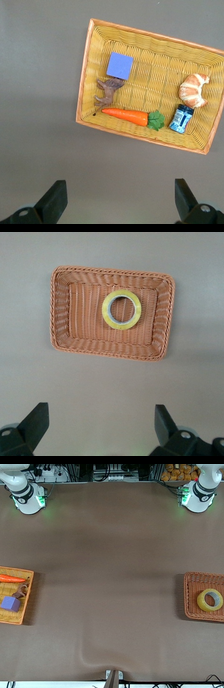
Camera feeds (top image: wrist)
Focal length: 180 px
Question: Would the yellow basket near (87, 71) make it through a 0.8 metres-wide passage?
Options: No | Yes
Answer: Yes

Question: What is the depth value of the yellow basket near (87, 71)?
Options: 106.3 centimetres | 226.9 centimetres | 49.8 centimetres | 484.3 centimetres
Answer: 49.8 centimetres

